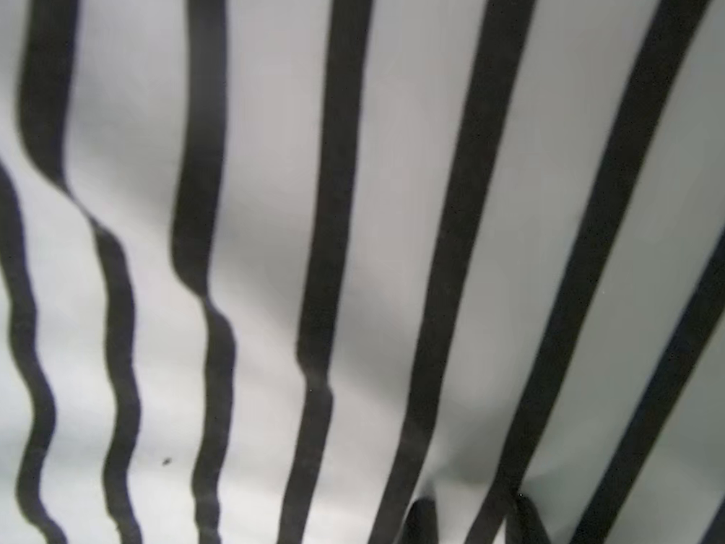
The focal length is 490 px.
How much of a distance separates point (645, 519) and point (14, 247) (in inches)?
4.73

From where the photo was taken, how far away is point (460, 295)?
77 millimetres

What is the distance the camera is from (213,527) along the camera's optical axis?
0.399ft

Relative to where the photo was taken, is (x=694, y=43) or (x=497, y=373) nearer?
(x=694, y=43)

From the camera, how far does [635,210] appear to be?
0.064 metres

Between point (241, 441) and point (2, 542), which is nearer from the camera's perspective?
point (241, 441)

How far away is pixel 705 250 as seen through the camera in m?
0.063

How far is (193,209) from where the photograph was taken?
8.2 centimetres

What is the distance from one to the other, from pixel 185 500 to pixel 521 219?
0.096 meters

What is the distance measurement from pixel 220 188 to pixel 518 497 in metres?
0.073

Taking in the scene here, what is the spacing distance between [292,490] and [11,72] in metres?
0.082

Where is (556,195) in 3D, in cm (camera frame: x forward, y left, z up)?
(6.6, -2.8, 1.0)

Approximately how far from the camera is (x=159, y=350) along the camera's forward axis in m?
0.101

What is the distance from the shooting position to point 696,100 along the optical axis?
0.055 metres

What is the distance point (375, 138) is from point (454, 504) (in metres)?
0.068

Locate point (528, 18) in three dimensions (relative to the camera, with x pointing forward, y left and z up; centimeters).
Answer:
(5.7, -2.1, 3.0)

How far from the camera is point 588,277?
0.070 metres

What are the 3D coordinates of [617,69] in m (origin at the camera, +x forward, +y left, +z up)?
(0.057, -0.033, 0.024)

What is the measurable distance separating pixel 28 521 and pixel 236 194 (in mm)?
107

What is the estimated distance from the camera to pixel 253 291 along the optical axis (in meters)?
0.088

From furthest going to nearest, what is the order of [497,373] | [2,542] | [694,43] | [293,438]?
[2,542], [293,438], [497,373], [694,43]

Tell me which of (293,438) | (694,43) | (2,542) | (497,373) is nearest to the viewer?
(694,43)

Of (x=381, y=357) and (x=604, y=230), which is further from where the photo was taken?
(x=381, y=357)
